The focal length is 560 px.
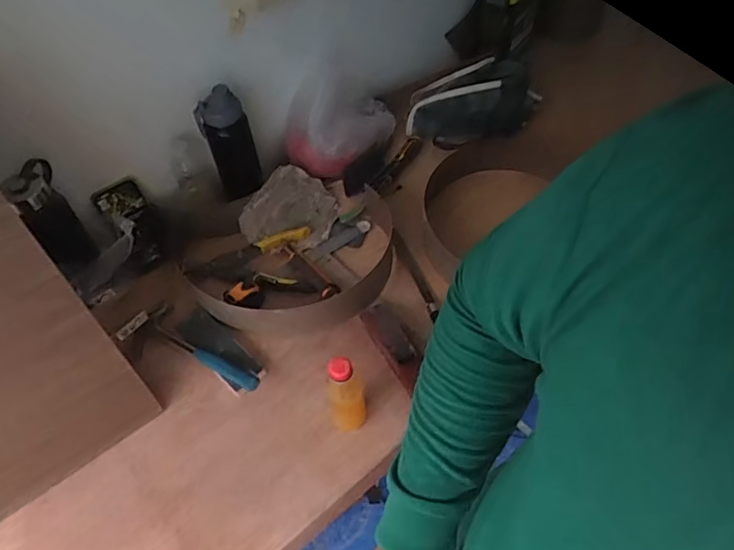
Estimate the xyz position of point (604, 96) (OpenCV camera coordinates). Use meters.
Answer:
(0.515, -0.388, 1.208)

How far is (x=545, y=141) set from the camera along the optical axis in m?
1.15

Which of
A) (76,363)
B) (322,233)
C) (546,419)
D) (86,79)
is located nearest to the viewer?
(546,419)

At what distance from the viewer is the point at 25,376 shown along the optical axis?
71.1cm

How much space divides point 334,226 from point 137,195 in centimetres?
35.9

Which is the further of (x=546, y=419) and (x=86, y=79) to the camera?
(x=86, y=79)

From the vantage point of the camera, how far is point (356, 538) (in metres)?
1.31

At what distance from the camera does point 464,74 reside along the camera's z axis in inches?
42.88

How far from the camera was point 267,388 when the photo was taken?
861 millimetres

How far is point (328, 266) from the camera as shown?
3.287ft

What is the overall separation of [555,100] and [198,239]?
0.78 metres

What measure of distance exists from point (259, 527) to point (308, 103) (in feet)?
2.41

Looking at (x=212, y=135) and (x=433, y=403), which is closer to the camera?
(x=433, y=403)

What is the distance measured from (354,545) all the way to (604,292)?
1.24 meters

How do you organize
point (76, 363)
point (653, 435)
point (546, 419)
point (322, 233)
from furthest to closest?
point (322, 233) → point (76, 363) → point (546, 419) → point (653, 435)

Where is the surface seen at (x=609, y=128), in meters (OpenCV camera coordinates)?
(0.549, -0.330, 1.259)

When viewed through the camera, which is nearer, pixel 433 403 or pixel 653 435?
pixel 653 435

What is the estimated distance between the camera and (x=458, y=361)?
0.45 m

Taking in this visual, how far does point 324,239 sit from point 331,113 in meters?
0.27

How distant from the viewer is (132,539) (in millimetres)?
754

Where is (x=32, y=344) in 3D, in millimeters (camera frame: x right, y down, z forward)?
(-418, 87, 696)

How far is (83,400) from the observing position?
767 millimetres

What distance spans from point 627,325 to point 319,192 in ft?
2.96
